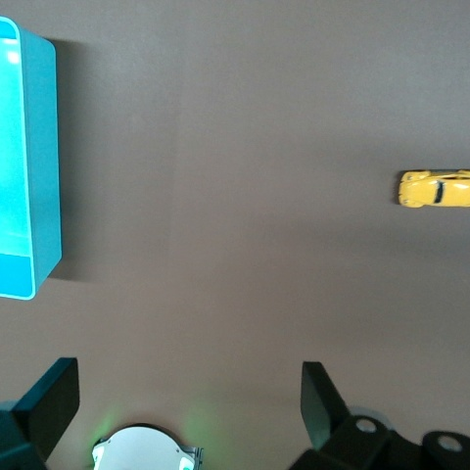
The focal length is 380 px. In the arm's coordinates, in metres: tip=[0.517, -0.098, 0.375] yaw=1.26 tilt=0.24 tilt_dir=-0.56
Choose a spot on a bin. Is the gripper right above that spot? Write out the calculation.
Bin: at (41, 166)
Where the gripper would land: (223, 197)
Gap right in the image ~ -0.223 m
Gap up in the image ~ 0.052 m
Image right, in the arm's axes = (cos(yaw), sin(yaw)) = (cos(1.26), sin(1.26)) = (0.306, 0.952)
Image up, in the arm's axes = (-sin(yaw), cos(yaw)) = (-0.952, 0.306)
Move = gap right * image right + gap up * image up = -0.223 * (0.306, 0.952) + 0.052 * (-0.952, 0.306) = (-0.118, -0.196) m
Target = tip + move = (0.517, -0.098) + (-0.118, -0.196) = (0.399, -0.294) m
Distance to move = sqrt((-0.118)**2 + (-0.196)**2) = 0.229 m
Lined up (within 0.02 m)? 0.229 >= 0.02, so no
